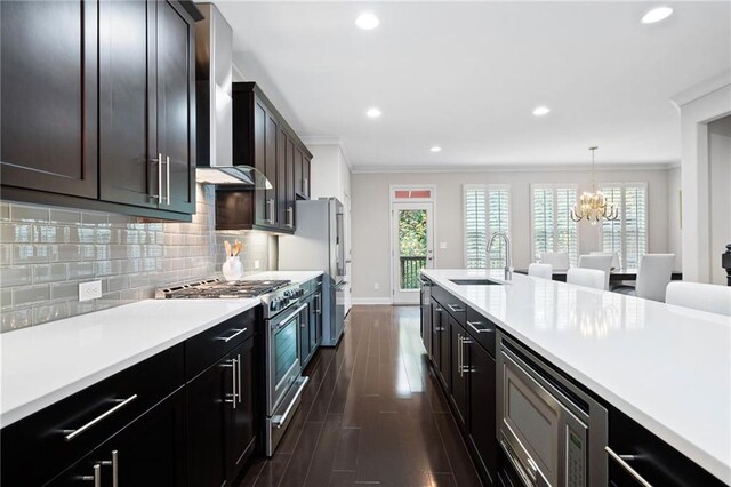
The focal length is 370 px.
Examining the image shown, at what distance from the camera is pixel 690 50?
3.19 metres

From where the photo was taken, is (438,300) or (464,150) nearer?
(438,300)

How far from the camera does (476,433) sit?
1.85 meters

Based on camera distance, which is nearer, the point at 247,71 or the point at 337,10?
the point at 337,10

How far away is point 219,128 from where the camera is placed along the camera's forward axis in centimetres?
241

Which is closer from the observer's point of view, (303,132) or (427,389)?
(427,389)

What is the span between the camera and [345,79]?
142 inches

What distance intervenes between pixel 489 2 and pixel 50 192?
2.66 meters

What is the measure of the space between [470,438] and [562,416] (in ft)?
3.81

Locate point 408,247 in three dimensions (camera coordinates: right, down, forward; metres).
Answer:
(0.88, 0.08, 7.66)

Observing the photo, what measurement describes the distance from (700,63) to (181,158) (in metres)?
4.45

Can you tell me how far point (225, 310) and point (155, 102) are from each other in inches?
38.1

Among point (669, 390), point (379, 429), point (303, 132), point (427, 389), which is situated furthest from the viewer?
point (303, 132)

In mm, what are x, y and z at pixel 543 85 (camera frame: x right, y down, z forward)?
(1806, -1609, 3805)

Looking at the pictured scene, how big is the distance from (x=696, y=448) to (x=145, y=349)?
128 cm

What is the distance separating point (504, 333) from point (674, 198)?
328 inches

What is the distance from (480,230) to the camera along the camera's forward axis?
7.63 meters

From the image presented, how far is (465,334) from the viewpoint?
6.80 ft

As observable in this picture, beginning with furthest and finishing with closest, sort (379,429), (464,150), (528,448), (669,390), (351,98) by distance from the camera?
(464,150)
(351,98)
(379,429)
(528,448)
(669,390)

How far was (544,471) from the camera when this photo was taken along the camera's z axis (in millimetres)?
1096

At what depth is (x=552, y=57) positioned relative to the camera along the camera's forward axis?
127 inches

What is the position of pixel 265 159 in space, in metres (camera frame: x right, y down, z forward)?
(-0.87, -0.73, 3.27)

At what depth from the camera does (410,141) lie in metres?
5.78
